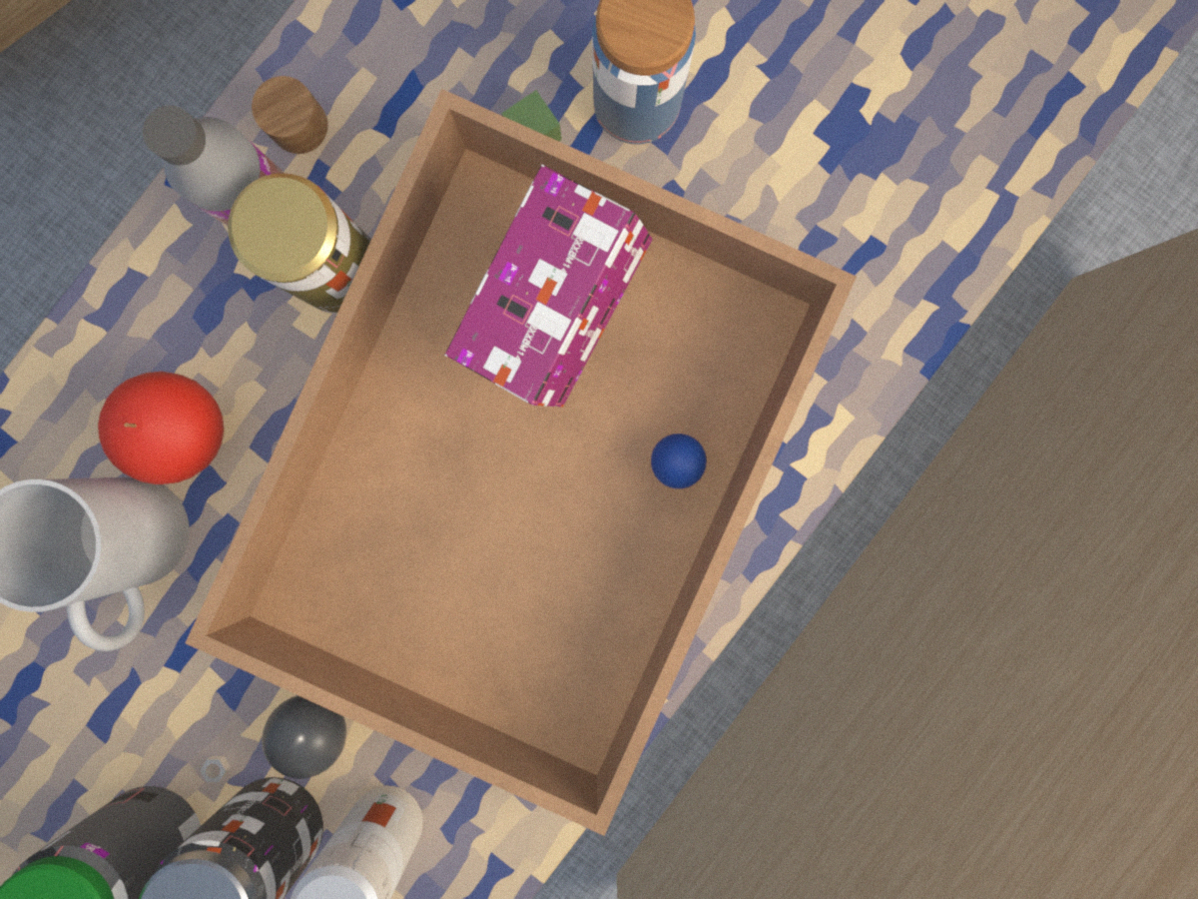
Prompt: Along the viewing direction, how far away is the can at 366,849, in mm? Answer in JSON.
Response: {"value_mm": 534}

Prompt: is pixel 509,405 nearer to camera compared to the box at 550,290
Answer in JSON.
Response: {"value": false}

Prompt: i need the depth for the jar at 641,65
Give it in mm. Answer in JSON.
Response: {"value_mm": 520}

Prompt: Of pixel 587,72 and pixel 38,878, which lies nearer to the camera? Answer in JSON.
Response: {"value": "pixel 38,878"}

